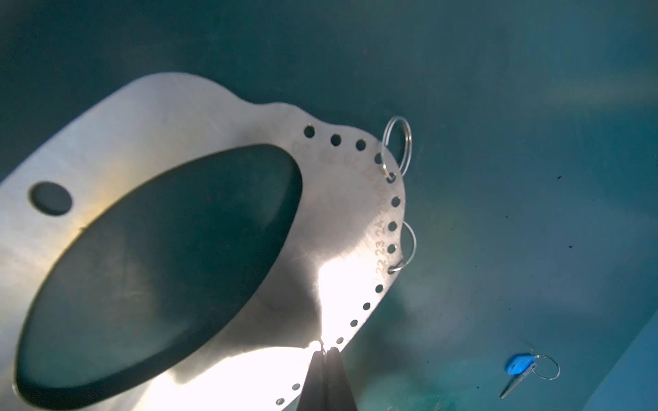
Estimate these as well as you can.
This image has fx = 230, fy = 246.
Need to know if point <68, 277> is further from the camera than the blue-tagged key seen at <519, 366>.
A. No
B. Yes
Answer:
A.
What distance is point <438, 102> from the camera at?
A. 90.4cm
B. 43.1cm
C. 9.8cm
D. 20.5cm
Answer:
C.
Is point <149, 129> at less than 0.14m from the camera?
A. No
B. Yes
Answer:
B.
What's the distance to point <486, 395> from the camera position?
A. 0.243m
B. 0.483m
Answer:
A.
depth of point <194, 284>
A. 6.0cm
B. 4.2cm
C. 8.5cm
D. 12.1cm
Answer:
C.
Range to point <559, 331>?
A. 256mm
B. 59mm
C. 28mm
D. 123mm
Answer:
A.
